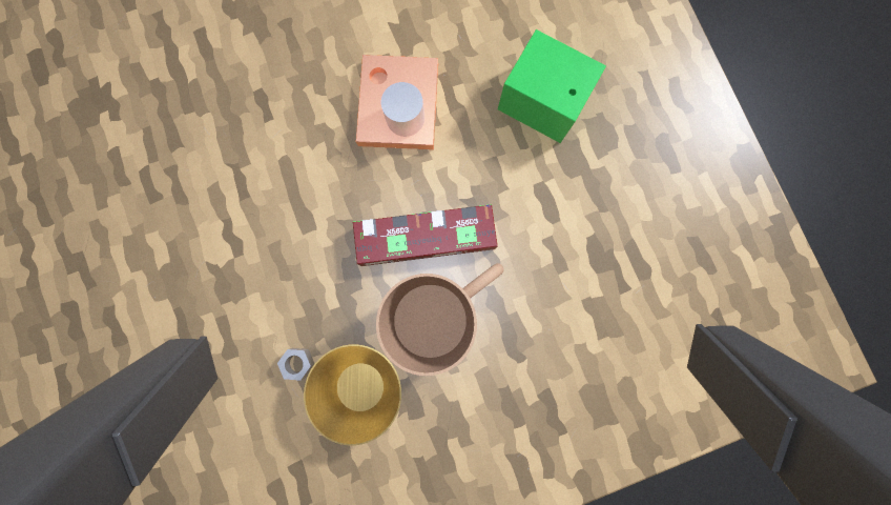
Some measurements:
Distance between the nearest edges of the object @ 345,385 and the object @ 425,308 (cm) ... 0.9
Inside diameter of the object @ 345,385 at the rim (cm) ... 7.8
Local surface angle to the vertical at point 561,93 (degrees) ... 90
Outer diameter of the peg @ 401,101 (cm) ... 3.6
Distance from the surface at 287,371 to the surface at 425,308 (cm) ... 13.2
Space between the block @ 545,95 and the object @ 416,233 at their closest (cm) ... 9.0
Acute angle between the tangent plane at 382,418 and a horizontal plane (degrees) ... 61
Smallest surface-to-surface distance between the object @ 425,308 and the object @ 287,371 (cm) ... 7.7
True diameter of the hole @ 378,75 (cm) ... 1.7
